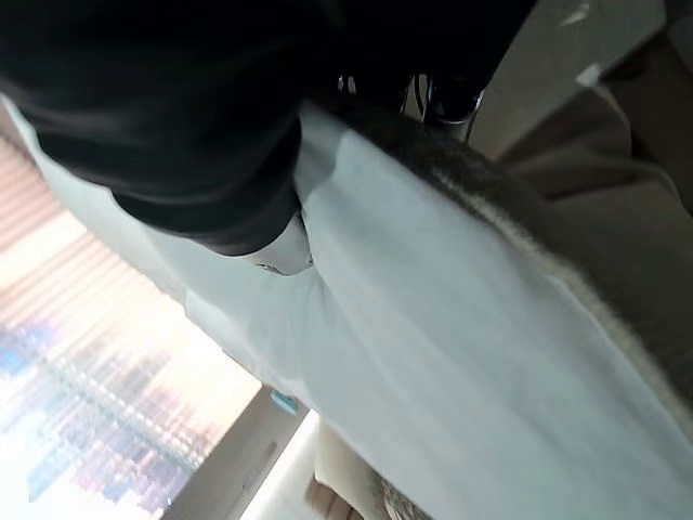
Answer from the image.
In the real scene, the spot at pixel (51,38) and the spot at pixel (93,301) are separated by 141.5 centimetres, point to point.
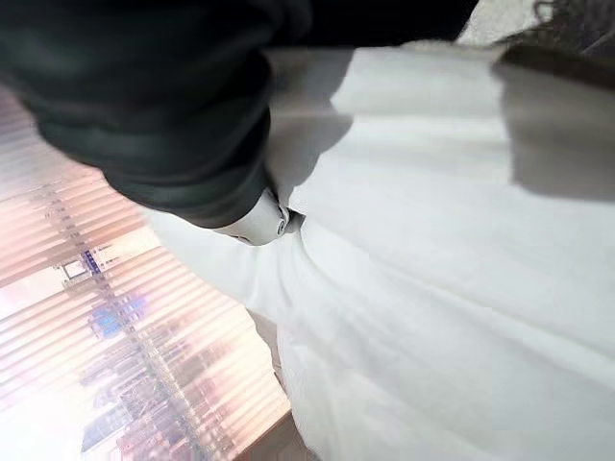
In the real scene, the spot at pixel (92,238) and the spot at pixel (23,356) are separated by 44.4 centimetres, point to point.
